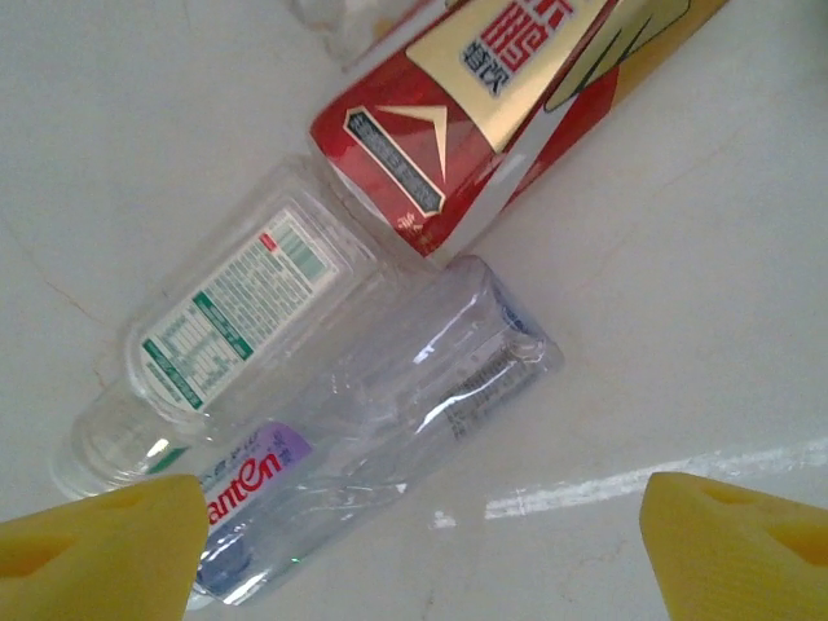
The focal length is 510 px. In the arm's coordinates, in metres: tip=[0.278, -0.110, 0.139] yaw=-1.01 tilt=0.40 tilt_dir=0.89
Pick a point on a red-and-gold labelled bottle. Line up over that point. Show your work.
Red-and-gold labelled bottle: at (505, 104)
Spot straight below the gripper: (456, 393)
Offset right in the picture ~ 0.016 m
Offset up in the picture ~ 0.086 m
Picture right, in the arm's axes = (cos(yaw), sin(yaw)) = (cos(-1.01), sin(-1.01)) = (0.532, -0.847)
Picture up, in the arm's axes = (-sin(yaw), cos(yaw)) = (0.847, 0.532)
Move = offset right * picture right + offset up * picture up = 0.016 * (0.532, -0.847) + 0.086 * (0.847, 0.532) = (0.081, 0.032) m
Target = tip + move = (0.278, -0.110) + (0.081, 0.032) = (0.359, -0.078) m
Length of the move = sqrt(0.081**2 + 0.032**2) = 0.087 m
Lined up to begin with (within 0.02 m)? 0.087 >= 0.02, so no
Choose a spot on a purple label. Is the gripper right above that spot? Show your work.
Purple label: at (287, 448)
Spot straight below the gripper: (456, 393)
Offset right in the picture ~ -0.058 m
Offset up in the picture ~ -0.019 m
Picture right, in the arm's axes = (cos(yaw), sin(yaw)) = (cos(-1.01), sin(-1.01)) = (0.532, -0.847)
Picture up, in the arm's axes = (-sin(yaw), cos(yaw)) = (0.847, 0.532)
Move = offset right * picture right + offset up * picture up = -0.058 * (0.532, -0.847) + (-0.019) * (0.847, 0.532) = (-0.047, 0.039) m
Target = tip + move = (0.278, -0.110) + (-0.047, 0.039) = (0.231, -0.071) m
Length of the move = sqrt((-0.047)**2 + 0.039**2) = 0.061 m
Lined up (within 0.02 m)? 0.061 >= 0.02, so no
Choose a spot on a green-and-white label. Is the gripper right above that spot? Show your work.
Green-and-white label: at (233, 317)
Spot straight below the gripper: (456, 393)
Offset right in the picture ~ -0.070 m
Offset up in the picture ~ 0.028 m
Picture right, in the arm's axes = (cos(yaw), sin(yaw)) = (cos(-1.01), sin(-1.01)) = (0.532, -0.847)
Picture up, in the arm's axes = (-sin(yaw), cos(yaw)) = (0.847, 0.532)
Move = offset right * picture right + offset up * picture up = -0.070 * (0.532, -0.847) + 0.028 * (0.847, 0.532) = (-0.014, 0.074) m
Target = tip + move = (0.278, -0.110) + (-0.014, 0.074) = (0.264, -0.036) m
Length of the move = sqrt((-0.014)**2 + 0.074**2) = 0.075 m
Lined up (within 0.02 m)? 0.075 >= 0.02, so no
